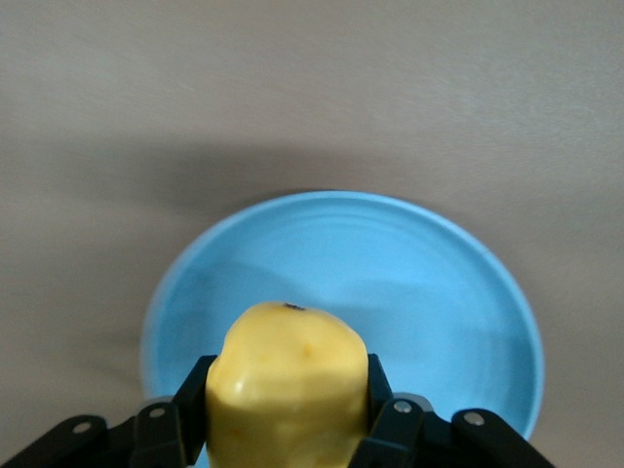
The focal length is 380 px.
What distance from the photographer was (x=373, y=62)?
174 millimetres

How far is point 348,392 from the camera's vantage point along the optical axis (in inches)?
4.92

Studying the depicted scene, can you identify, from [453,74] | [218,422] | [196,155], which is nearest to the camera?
[218,422]

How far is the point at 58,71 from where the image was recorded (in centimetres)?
18.9

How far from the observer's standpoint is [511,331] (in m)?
0.18

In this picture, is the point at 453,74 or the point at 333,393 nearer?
the point at 333,393

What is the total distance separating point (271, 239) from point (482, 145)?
4.37 inches

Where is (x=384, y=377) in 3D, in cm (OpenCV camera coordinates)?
(2.5, 5.1, 13.6)

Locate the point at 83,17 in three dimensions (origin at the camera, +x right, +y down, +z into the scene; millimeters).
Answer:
(-112, -106, 182)

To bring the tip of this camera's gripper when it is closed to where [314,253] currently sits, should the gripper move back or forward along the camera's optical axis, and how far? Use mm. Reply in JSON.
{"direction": "forward", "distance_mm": 27}

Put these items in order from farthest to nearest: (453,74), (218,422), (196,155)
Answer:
(196,155), (453,74), (218,422)

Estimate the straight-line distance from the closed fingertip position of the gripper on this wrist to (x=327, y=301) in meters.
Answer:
0.05

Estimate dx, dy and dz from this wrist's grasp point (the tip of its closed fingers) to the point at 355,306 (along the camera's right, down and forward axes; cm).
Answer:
(3.2, -2.3, 3.3)

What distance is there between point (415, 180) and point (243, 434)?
13.3cm

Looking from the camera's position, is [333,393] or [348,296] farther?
[348,296]

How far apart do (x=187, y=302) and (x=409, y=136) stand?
0.456 ft

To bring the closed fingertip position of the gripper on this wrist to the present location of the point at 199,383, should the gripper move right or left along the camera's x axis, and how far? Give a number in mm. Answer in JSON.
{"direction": "left", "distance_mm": 30}

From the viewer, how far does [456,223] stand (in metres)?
0.19

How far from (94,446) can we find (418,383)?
0.16m

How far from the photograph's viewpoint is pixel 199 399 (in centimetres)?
12.8

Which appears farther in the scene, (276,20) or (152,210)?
(152,210)

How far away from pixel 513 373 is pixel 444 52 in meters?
0.16

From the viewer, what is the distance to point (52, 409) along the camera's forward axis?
0.787 ft

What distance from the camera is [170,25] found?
17.9 cm

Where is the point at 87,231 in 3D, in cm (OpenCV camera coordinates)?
(-12.6, -0.2, 20.8)

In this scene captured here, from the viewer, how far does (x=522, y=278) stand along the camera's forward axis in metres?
0.19

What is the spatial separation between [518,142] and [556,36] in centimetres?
4.7
